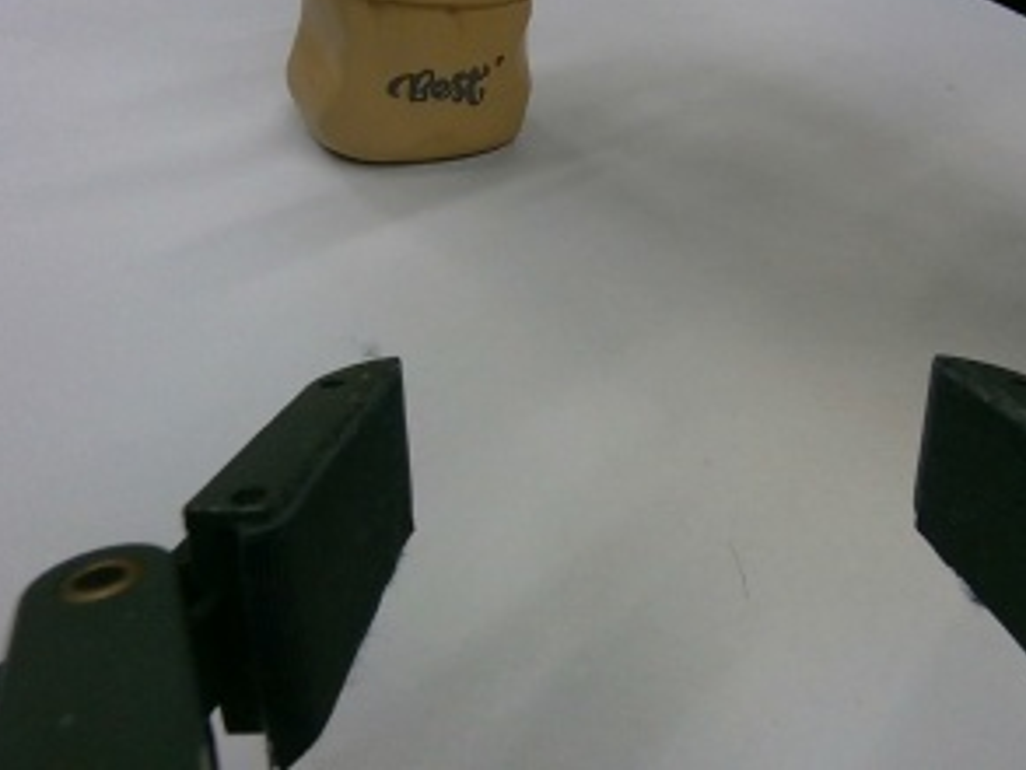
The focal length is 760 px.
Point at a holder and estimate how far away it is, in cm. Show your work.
Pixel: (411, 64)
Opposite edges: (292, 47), (527, 47)
Apparent size = 527 - 292 = 235 px
Actual size ≈ 7.6 cm
Depth = focal length * actual size / apparent size = 760 * 7.6 / 235 = 24.6 cm
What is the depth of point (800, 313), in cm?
25.0
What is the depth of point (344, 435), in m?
0.079
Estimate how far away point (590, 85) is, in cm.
33.2
